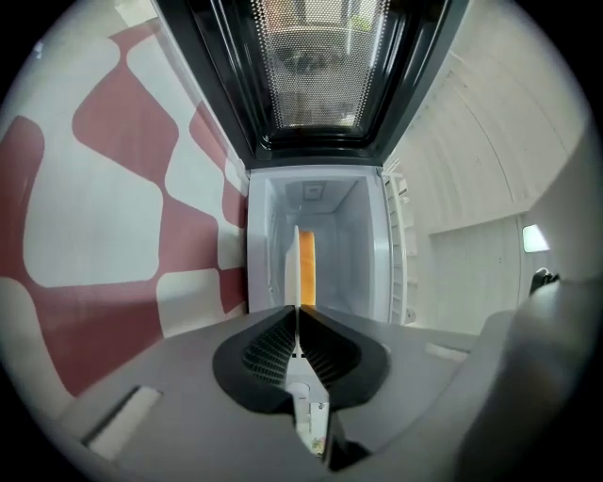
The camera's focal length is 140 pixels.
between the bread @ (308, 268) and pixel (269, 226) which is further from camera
pixel (269, 226)
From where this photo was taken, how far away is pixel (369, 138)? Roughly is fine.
about 170 mm
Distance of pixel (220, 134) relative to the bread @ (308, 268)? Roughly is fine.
about 221 mm
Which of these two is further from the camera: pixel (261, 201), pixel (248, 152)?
pixel (261, 201)
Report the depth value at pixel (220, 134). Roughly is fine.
about 165 mm
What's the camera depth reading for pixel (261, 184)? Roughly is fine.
about 238 mm
